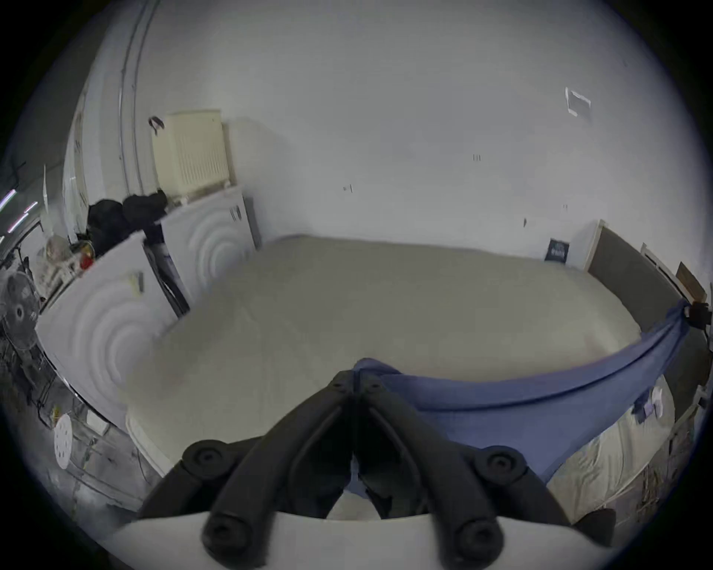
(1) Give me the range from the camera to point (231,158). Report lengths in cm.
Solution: About 99.7cm.
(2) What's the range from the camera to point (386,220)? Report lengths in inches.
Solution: About 41.7in.
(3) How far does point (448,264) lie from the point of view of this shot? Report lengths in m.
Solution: About 0.853m.
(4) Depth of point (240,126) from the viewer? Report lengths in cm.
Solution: About 87.5cm.
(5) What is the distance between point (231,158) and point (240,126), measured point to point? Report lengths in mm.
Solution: About 211mm.
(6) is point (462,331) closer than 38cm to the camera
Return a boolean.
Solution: False
